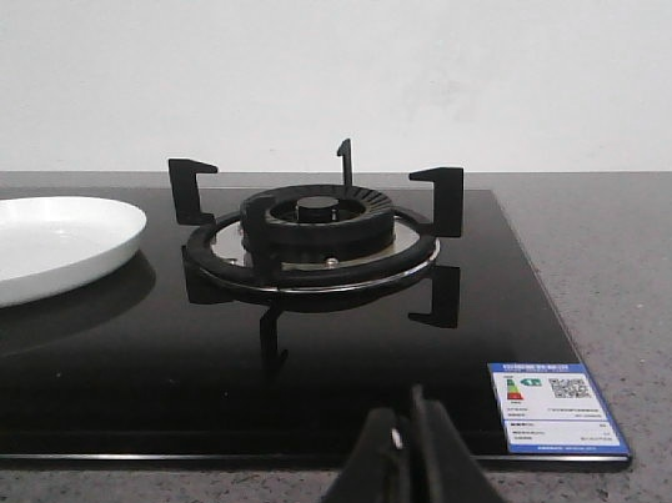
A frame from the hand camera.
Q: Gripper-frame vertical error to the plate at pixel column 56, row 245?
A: 59 mm down.
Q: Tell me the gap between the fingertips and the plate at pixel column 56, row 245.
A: 418 mm.
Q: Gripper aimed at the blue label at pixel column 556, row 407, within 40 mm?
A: No.
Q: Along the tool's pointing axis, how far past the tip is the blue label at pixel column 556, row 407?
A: 136 mm.
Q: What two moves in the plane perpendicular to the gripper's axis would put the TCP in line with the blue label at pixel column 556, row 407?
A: 66 mm right and 74 mm down.
